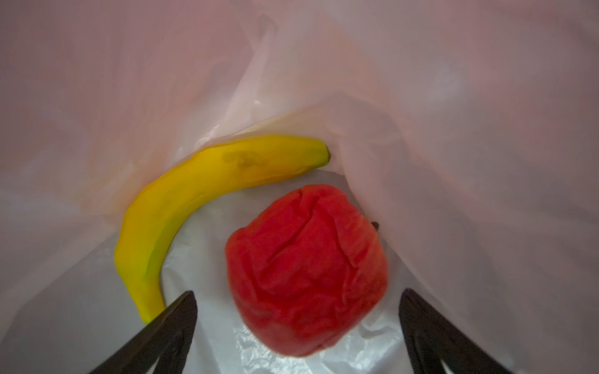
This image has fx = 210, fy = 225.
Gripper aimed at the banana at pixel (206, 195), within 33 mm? nope
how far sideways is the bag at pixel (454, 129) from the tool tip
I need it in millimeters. 107 mm to the right
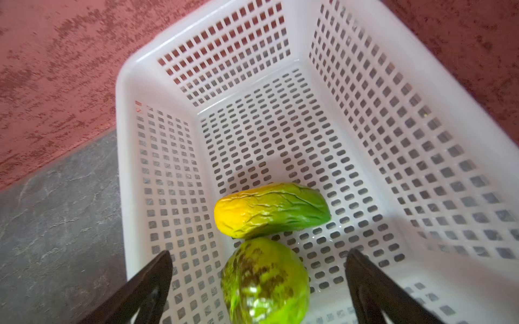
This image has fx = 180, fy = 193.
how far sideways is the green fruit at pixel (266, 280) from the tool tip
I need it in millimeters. 7 mm to the right
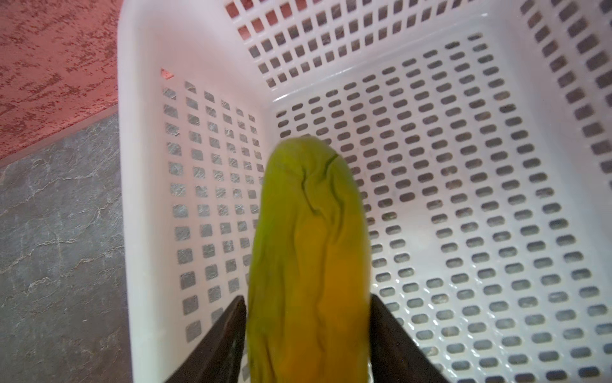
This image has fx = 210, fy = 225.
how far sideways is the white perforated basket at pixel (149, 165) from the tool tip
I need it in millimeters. 75 mm to the left
